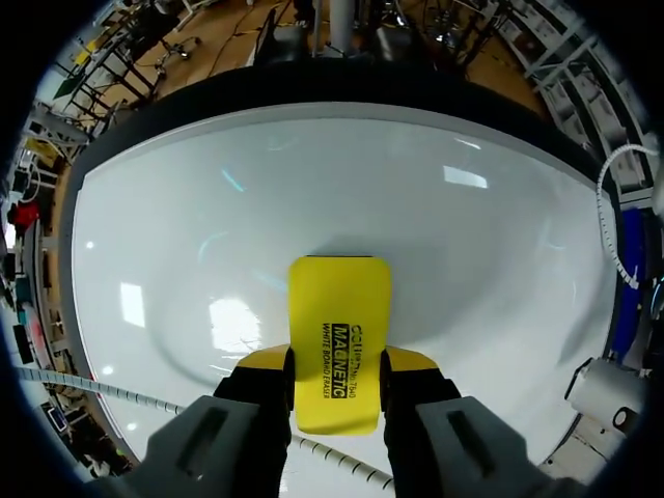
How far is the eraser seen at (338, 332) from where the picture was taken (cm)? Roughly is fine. 9
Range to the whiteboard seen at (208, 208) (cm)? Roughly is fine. 13
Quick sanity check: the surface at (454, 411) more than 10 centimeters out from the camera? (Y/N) N
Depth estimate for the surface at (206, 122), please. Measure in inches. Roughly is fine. 5
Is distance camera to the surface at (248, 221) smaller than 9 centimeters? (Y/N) N
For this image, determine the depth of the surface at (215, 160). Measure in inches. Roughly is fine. 5
